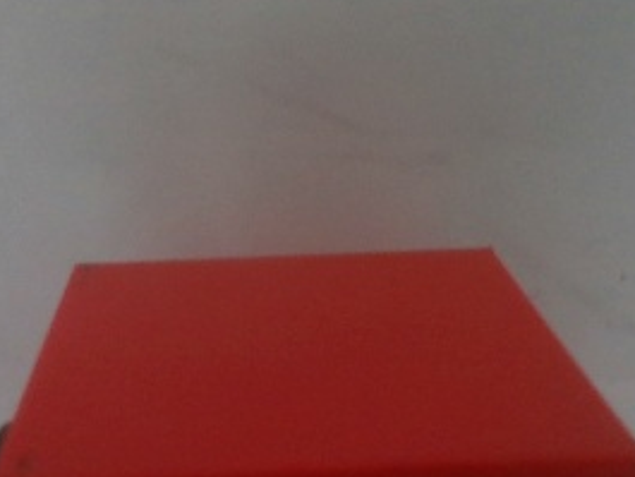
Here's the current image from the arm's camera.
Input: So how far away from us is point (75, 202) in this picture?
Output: Point (75, 202) sits about 14.5 centimeters away.
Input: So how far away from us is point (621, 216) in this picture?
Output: Point (621, 216) sits about 14.9 centimeters away.
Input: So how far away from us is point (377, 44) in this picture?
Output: Point (377, 44) sits about 14.0 centimeters away.
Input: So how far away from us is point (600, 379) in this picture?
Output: Point (600, 379) sits about 15.9 centimeters away.
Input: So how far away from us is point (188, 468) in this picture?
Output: Point (188, 468) sits about 8.5 centimeters away.
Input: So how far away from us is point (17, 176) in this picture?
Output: Point (17, 176) sits about 14.3 centimeters away.
